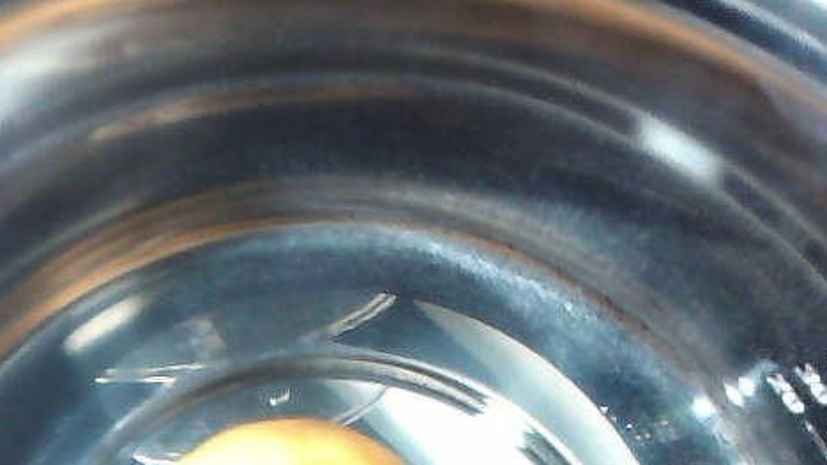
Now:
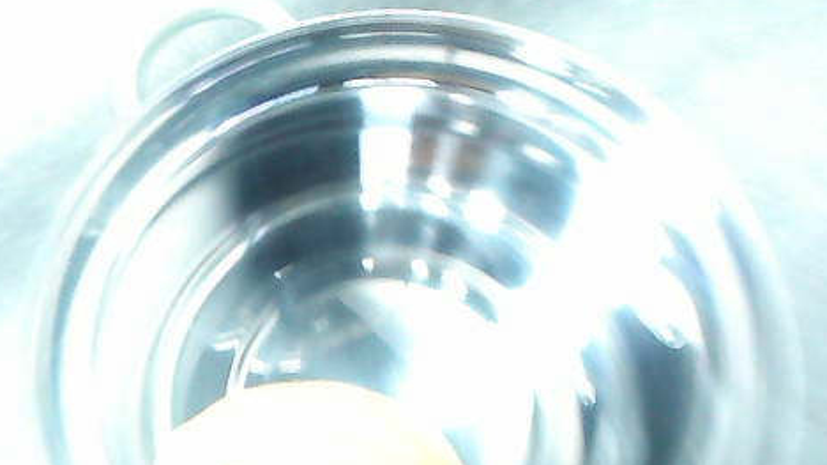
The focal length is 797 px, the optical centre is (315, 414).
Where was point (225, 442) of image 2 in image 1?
moved
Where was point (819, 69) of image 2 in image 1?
out of view
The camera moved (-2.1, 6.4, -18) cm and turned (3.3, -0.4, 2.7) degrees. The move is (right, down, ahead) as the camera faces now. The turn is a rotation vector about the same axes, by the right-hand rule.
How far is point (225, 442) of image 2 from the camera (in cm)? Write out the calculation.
Match in image 1: it moved, so can't triangulate
Depth ≈ 10.0 cm
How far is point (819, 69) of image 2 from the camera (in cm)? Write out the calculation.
Match in image 1: out of view, so can't triangulate
Depth ≈ 39.1 cm
